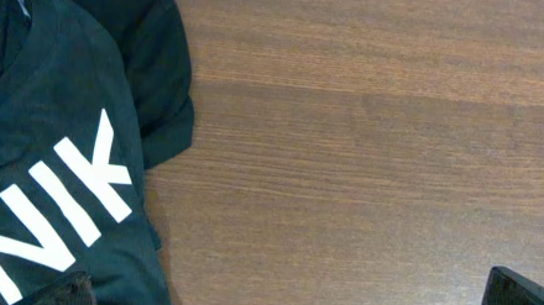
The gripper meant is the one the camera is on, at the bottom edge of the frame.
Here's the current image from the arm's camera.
how far do I still have to push forward to be even with the T-shirt @ (21,185) Answer: Approximately 0.216 meters.
How far do I shift left or right to line up with the T-shirt @ (21,185)? Answer: It's 0.228 meters left.
